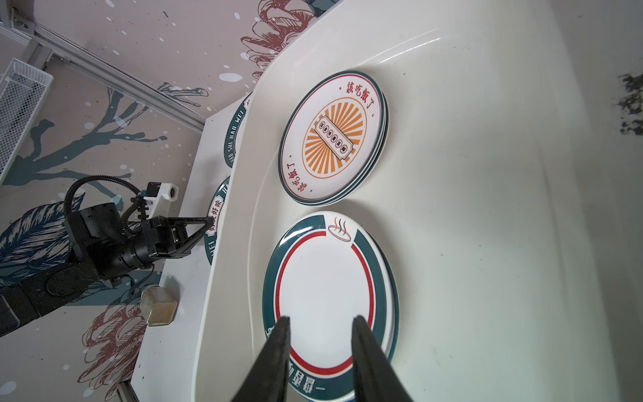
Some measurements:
How far apart are the spot at (539, 256) and the spot at (317, 46) in real space, point to point?
(A) 15.6 centimetres
(B) 32.2 centimetres
=> B
Does the gap between the lens and the spot at (527, 162) exceed 40 centimetres?
(A) Yes
(B) No
=> B
which one is more distant the spot at (539, 256) or the spot at (317, 46)
(A) the spot at (317, 46)
(B) the spot at (539, 256)
=> A
Is the spot at (451, 257) nearer to the point the photo was taken from than the spot at (270, 214)?
(A) No
(B) Yes
=> B
Let me know the depth of the spot at (300, 263).
(A) 49.9 centimetres
(B) 29.8 centimetres
=> B
What's the camera's distance to the spot at (277, 372)?
(A) 1.8 centimetres
(B) 0.9 centimetres
(C) 6.9 centimetres
(D) 3.5 centimetres
=> C
Not the pixel distance, the real one: how far is the spot at (451, 257) from the spot at (277, 372)?
(A) 34.9 centimetres
(B) 18.7 centimetres
(C) 65.3 centimetres
=> B
Distance from the spot at (300, 263) to the spot at (270, 214)?
(A) 8.9 centimetres
(B) 4.2 centimetres
=> A
